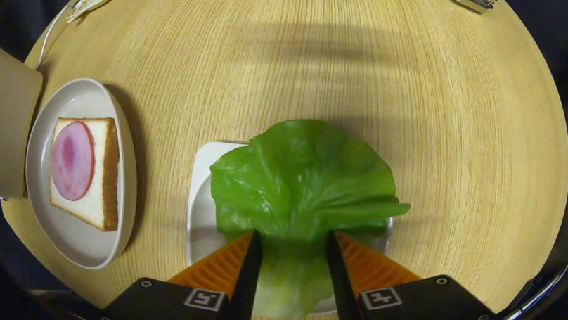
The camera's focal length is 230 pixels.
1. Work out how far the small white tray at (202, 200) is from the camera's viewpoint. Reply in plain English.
Looking through the camera, the small white tray at (202, 200) is about 0.159m away.
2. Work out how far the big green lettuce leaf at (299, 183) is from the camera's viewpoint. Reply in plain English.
Looking through the camera, the big green lettuce leaf at (299, 183) is about 0.142m away.
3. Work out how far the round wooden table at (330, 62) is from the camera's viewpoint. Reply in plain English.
Looking through the camera, the round wooden table at (330, 62) is about 0.174m away.
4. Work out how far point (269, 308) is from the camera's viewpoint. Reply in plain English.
Looking through the camera, point (269, 308) is about 0.133m away.
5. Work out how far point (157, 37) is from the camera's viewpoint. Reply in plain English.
Looking through the camera, point (157, 37) is about 0.191m away.
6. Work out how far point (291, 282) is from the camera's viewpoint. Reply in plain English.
Looking through the camera, point (291, 282) is about 0.133m away.
